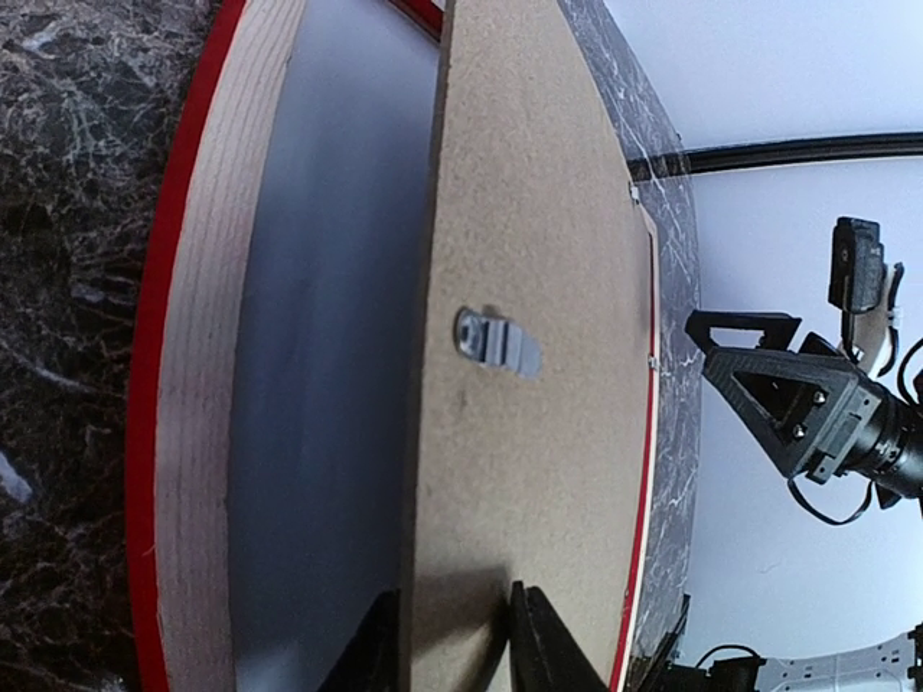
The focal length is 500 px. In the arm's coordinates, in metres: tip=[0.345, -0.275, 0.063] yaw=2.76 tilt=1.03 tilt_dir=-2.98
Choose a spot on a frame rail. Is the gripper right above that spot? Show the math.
Frame rail: pixel (202, 362)
Spot straight below the gripper: (460, 610)
Error right in the picture ≈ -0.031 m
Error up in the picture ≈ 0.051 m
Picture right, in the arm's axes = (cos(yaw), sin(yaw)) = (cos(2.76), sin(2.76)) = (-0.928, 0.372)
Picture up, in the arm's axes = (-sin(yaw), cos(yaw)) = (-0.372, -0.928)
Move = error right · picture right + error up · picture up = -0.031 · (-0.928, 0.372) + 0.051 · (-0.372, -0.928) = (0.010, -0.059) m
New position = tip + move = (0.345, -0.275) + (0.010, -0.059) = (0.355, -0.334) m
Length of the move = √(0.010² + (-0.059)²) = 0.060 m
Lined up (within 0.02 m)? 0.060 ≥ 0.02, so no
